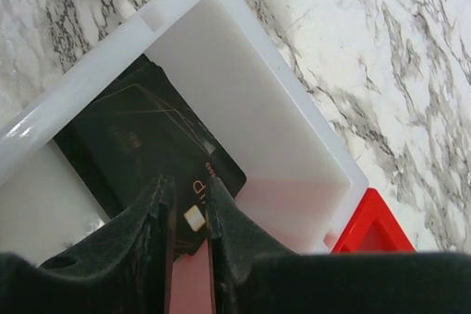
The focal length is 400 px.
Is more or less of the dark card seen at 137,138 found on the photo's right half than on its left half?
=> less
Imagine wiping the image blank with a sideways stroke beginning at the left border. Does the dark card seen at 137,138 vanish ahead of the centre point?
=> yes
